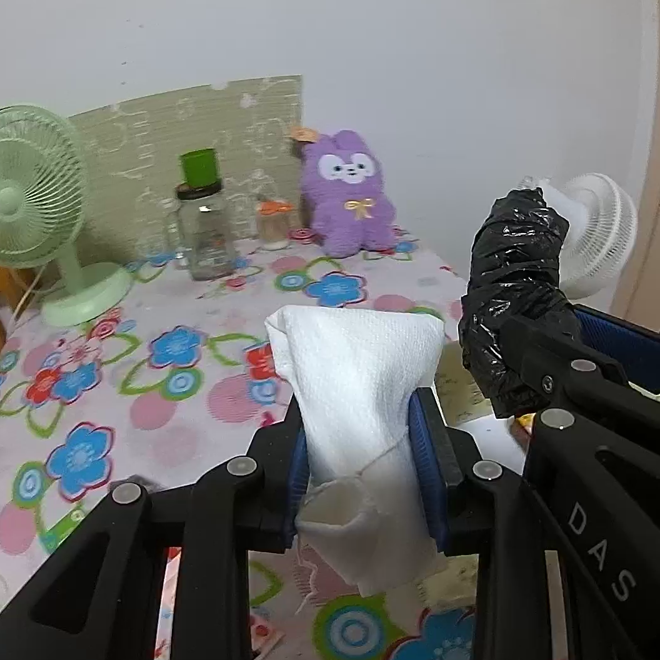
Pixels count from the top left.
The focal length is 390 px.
Determine the physical width of the purple plush.
4.7 in
which one is more distant the white cloth seen at (354, 367) or the patterned board seen at (135, 142)
The patterned board
Between the purple plush seen at (340, 179) and the patterned board seen at (135, 142), how far is it?
14.2 in
Along the viewing direction, how far away is the purple plush?
23.2 in
